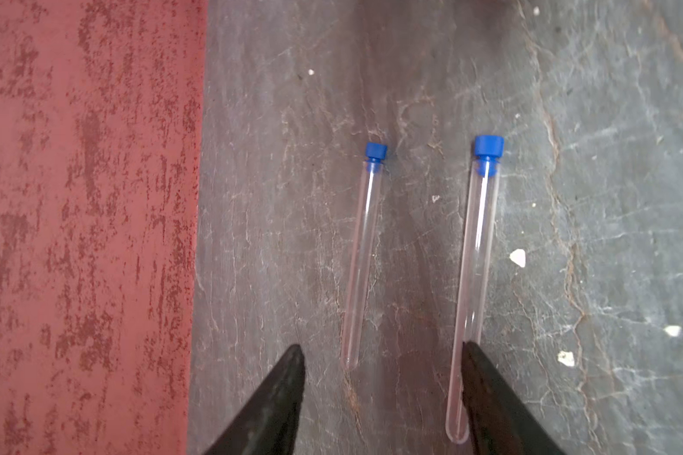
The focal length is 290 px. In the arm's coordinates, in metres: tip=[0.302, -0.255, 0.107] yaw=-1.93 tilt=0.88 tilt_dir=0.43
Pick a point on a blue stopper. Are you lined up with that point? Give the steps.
Blue stopper: pixel (488, 147)
Where the gripper would land if it went straight down: (493, 300)
Gap right in the image ≈ 0.004 m
Gap up in the image ≈ 0.081 m
Image right, in the arm's axes = (cos(yaw), sin(yaw)) = (cos(-1.93), sin(-1.93)) = (-0.352, -0.936)
Image up, in the arm's axes = (-sin(yaw), cos(yaw)) = (0.936, -0.352)
Move = gap right × image right + gap up × image up = 0.004 × (-0.352, -0.936) + 0.081 × (0.936, -0.352) = (0.074, -0.032) m
New position = tip + move = (0.302, -0.255) + (0.074, -0.032) = (0.376, -0.287) m
Length of the move = √(0.074² + (-0.032)²) = 0.081 m
Lined up (within 0.02 m)? 0.081 ≥ 0.02, so no
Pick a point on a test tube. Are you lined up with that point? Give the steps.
Test tube: pixel (375, 151)
Where the gripper would land if it went straight down: (493, 300)
Gap right in the image ≈ -0.079 m
Gap up in the image ≈ 0.092 m
Image right, in the arm's axes = (cos(yaw), sin(yaw)) = (cos(-1.93), sin(-1.93)) = (-0.352, -0.936)
Image up, in the arm's axes = (-sin(yaw), cos(yaw)) = (0.936, -0.352)
Move = gap right × image right + gap up × image up = -0.079 × (-0.352, -0.936) + 0.092 × (0.936, -0.352) = (0.114, 0.042) m
New position = tip + move = (0.302, -0.255) + (0.114, 0.042) = (0.416, -0.213) m
Length of the move = √(0.114² + 0.042²) = 0.121 m
Lined up (within 0.02 m)? 0.121 ≥ 0.02, so no
